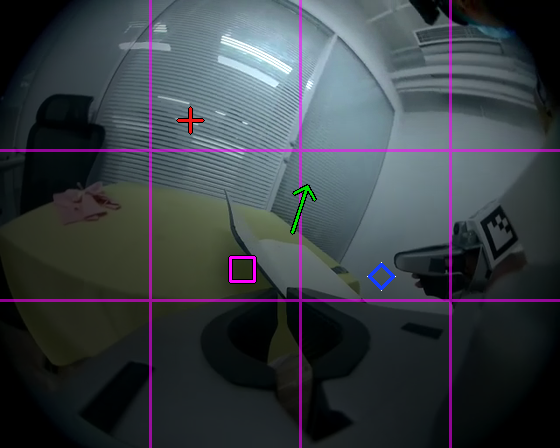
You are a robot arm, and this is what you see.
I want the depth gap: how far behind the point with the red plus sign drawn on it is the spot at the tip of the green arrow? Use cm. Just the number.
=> 41.9
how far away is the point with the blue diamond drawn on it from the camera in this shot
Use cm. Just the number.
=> 114.5
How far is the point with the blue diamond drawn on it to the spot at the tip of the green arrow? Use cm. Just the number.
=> 123.6
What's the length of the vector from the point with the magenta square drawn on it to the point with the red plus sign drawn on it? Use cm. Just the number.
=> 67.5
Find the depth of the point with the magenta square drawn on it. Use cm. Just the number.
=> 19.8
